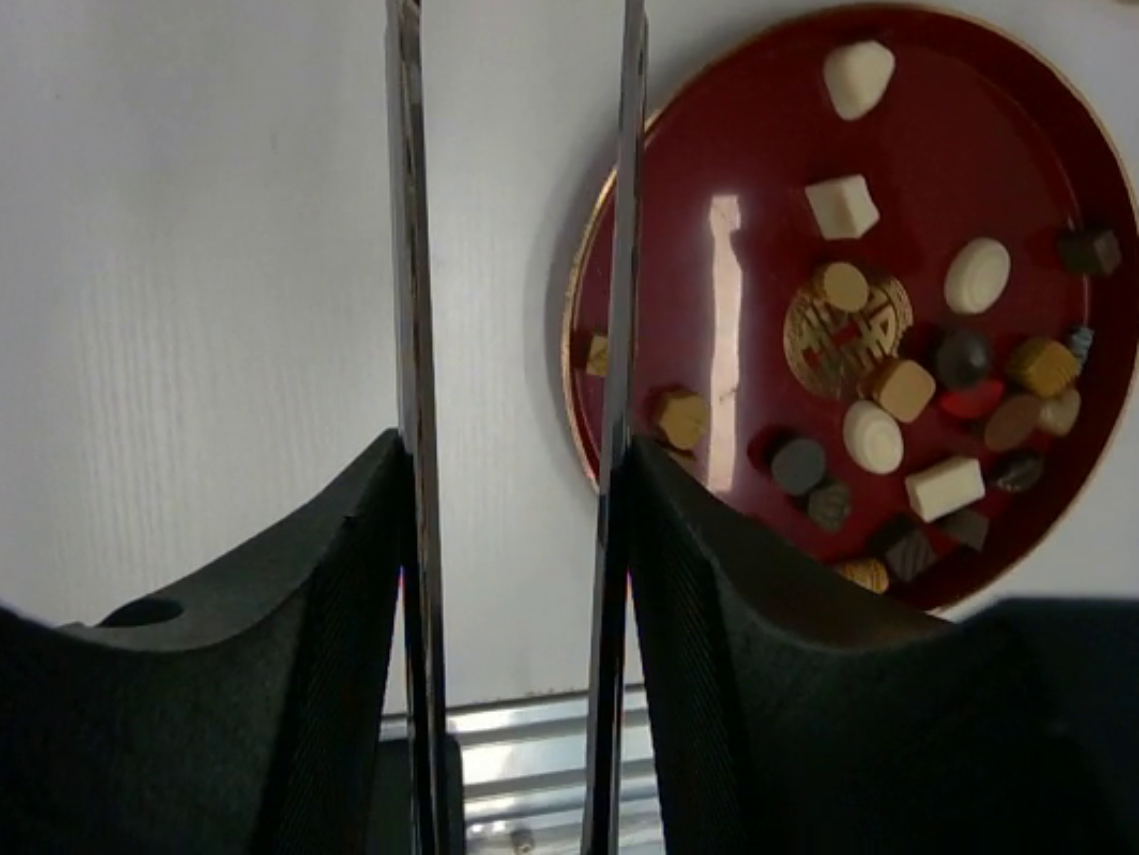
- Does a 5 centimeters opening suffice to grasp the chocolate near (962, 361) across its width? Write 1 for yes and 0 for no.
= 1
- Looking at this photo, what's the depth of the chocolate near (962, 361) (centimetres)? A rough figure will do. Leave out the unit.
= 41
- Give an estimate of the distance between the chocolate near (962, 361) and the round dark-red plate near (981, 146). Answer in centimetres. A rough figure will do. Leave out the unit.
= 11
